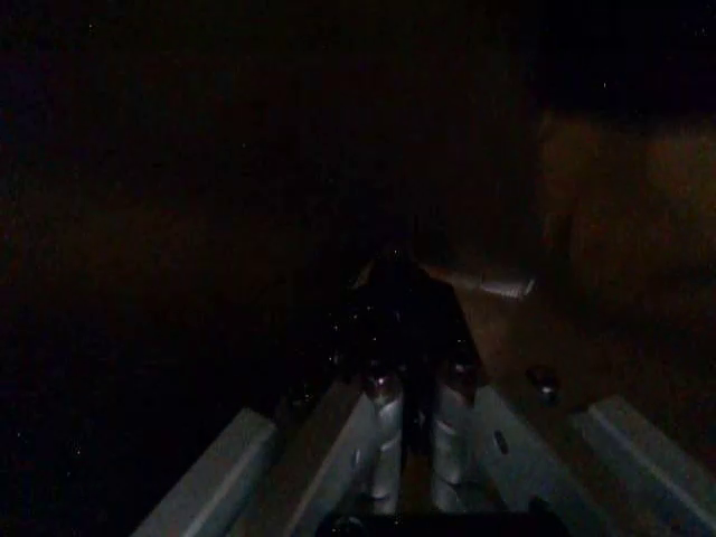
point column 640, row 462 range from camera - 6.7 centimetres.
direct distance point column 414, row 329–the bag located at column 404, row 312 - 0.6 centimetres.
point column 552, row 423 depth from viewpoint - 6.8 centimetres.
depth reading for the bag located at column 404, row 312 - 10.7 centimetres.
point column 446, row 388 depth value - 8.5 centimetres.
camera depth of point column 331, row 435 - 7.0 centimetres.
